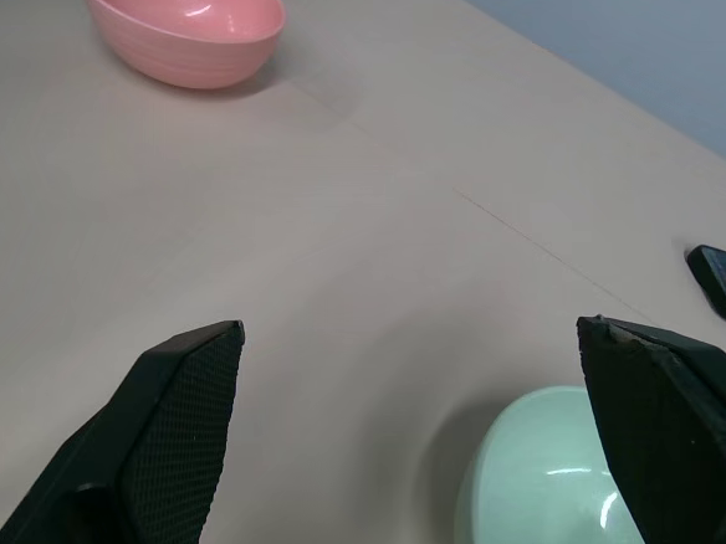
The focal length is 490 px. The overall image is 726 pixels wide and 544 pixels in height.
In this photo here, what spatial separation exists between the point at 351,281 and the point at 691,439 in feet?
0.75

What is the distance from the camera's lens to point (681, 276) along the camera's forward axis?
1.353ft

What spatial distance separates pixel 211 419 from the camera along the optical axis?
83 mm

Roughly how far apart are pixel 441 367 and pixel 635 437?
19.2 centimetres

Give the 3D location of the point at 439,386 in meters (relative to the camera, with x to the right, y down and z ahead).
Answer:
(0.041, 0.061, 0.259)

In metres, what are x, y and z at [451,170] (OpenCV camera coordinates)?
(0.071, -0.081, 0.394)

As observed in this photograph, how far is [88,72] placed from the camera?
32.4cm

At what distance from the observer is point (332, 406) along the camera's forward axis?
0.23 meters

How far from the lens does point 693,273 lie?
0.42 meters

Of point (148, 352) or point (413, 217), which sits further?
point (413, 217)

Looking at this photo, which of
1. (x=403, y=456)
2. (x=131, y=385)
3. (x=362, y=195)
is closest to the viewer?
(x=131, y=385)

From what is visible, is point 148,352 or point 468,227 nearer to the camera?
point 148,352

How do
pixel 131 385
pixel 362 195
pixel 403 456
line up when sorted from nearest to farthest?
pixel 131 385
pixel 403 456
pixel 362 195

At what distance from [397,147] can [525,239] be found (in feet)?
0.40

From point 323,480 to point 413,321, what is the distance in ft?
0.35

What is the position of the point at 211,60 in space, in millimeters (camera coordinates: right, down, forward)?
(-95, -134, 311)

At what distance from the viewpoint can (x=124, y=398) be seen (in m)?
0.07

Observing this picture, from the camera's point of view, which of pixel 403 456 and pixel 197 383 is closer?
pixel 197 383

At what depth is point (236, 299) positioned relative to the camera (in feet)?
0.82

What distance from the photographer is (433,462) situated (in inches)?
9.11

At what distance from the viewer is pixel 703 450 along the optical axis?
0.06m

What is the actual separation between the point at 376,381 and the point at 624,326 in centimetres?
17.3

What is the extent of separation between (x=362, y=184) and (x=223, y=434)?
0.27 m
